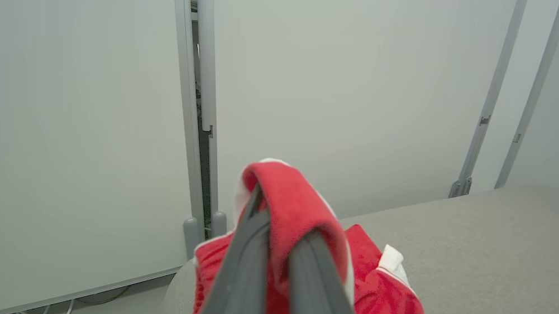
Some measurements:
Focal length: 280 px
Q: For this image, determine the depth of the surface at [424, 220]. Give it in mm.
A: 594
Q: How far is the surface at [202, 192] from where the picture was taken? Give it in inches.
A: 30.0
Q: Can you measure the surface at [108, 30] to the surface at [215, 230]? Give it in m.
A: 0.558
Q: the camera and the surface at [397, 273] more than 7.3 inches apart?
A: yes
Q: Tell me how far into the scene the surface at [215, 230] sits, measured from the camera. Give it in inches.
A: 31.4
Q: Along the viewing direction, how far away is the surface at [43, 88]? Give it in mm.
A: 516
